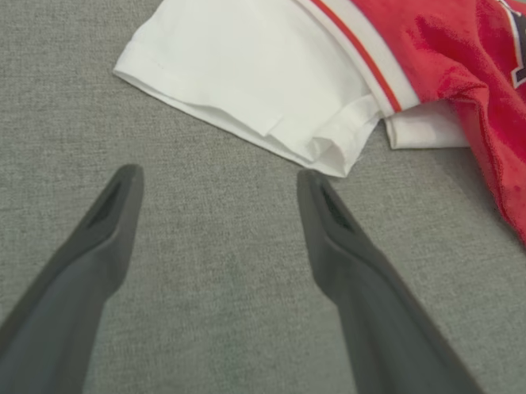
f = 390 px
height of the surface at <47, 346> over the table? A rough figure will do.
9cm
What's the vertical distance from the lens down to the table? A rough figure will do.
16cm
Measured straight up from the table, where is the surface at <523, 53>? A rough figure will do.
4cm
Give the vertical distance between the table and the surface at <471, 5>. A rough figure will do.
4cm
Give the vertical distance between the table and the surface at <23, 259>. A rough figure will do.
0cm
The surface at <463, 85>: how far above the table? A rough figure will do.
3cm
